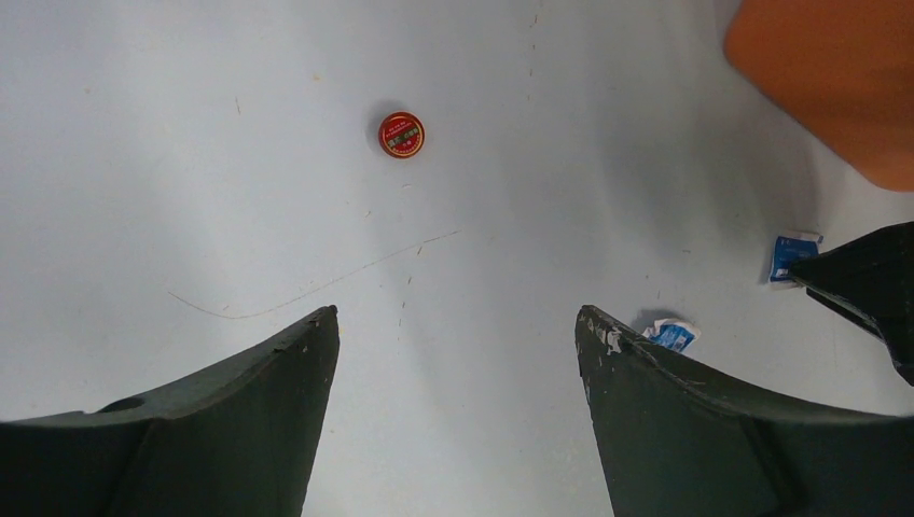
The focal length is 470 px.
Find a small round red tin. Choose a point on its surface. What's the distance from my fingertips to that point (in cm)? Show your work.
Where the fingertips would meet: at (455, 318), depth ≈ 14.9 cm
Small round red tin: at (402, 134), depth ≈ 26.4 cm
Ahead = object depth − fingertip depth = 26.4 − 14.9 = 11.5 cm
Right of the fingertips ≈ -3.1 cm
Down from the fingertips ≈ -9.0 cm
Distance = √(ahead² + right² + down²) = √(11.5² + (-3.1)² + (-9.0)²) = 14.9 cm
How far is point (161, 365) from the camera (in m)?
0.256
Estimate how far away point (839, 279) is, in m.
0.311
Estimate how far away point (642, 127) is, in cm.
31.0
